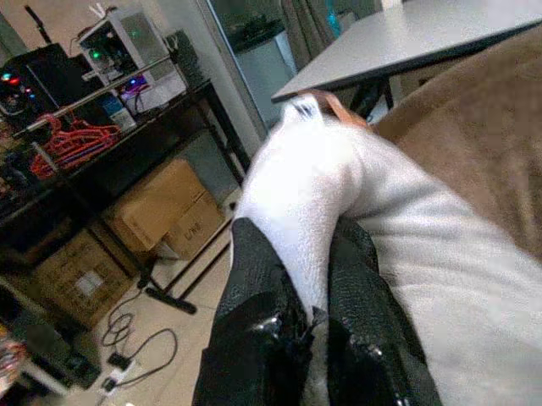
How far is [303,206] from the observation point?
2.80 inches

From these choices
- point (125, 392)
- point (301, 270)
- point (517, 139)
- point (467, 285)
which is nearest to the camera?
point (301, 270)

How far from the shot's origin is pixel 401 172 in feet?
0.38

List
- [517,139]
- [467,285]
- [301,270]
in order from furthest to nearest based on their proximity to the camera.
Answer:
[517,139] → [467,285] → [301,270]

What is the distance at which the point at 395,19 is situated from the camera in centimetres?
88.4

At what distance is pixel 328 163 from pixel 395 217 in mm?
34

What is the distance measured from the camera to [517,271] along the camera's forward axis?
0.09 meters

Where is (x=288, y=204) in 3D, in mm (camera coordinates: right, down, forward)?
(3, 1, 73)

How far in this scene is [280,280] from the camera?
0.202 feet

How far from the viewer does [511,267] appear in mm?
92

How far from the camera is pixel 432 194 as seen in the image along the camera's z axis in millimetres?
117

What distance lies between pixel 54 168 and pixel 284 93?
3.024 feet

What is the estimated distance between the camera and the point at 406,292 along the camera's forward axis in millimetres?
88

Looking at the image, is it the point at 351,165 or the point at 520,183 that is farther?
the point at 520,183

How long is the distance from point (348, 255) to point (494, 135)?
412 millimetres

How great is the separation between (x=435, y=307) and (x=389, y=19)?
1009 mm

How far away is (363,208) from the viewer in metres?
0.10

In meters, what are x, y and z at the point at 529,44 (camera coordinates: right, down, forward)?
(0.300, -0.182, 0.403)

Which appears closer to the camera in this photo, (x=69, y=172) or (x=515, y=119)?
(x=515, y=119)

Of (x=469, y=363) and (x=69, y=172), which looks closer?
(x=469, y=363)

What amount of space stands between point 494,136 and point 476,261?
37.0 cm

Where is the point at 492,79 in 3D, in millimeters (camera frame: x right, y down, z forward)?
(258, -142, 404)

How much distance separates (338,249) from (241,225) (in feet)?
0.07
